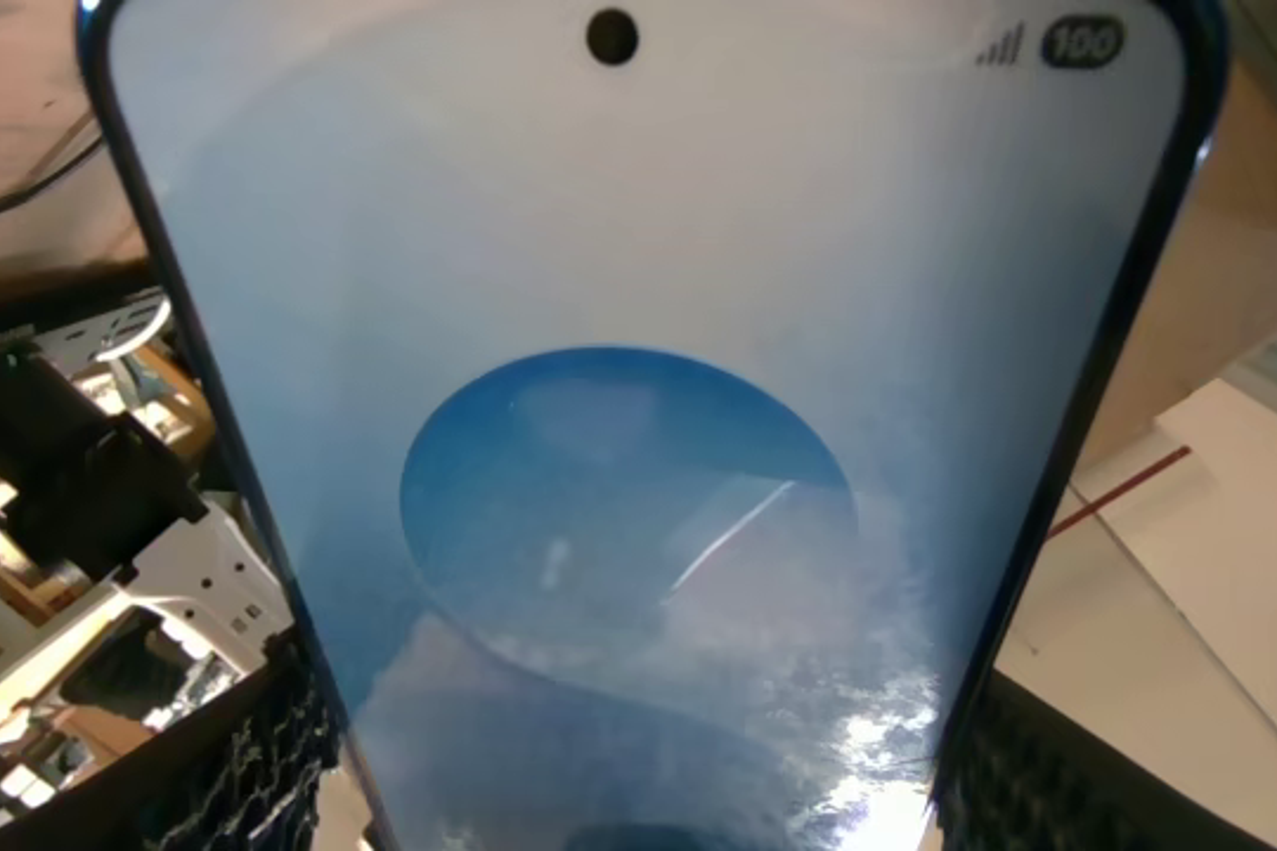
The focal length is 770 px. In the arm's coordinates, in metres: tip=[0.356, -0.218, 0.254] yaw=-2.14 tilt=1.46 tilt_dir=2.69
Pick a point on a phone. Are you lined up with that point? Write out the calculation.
Phone: at (656, 275)
Where the gripper would land if lowered straight down: (629, 697)
Offset right in the picture ≈ 0.040 m
Offset up in the picture ≈ 0.016 m
Picture right, in the arm's axes = (cos(yaw), sin(yaw)) = (cos(-2.14), sin(-2.14)) = (-0.539, -0.842)
Picture up, in the arm's axes = (-sin(yaw), cos(yaw)) = (0.842, -0.539)
Move = offset right * picture right + offset up * picture up = 0.040 * (-0.539, -0.842) + 0.016 * (0.842, -0.539) = (-0.008, -0.042) m
Goal = tip + move = (0.356, -0.218) + (-0.008, -0.042) = (0.348, -0.260) m
Length of the move = sqrt((-0.008)^2 + (-0.042)^2) = 0.043 m
Lined up (within 0.02 m)? 0.043 >= 0.02, so no
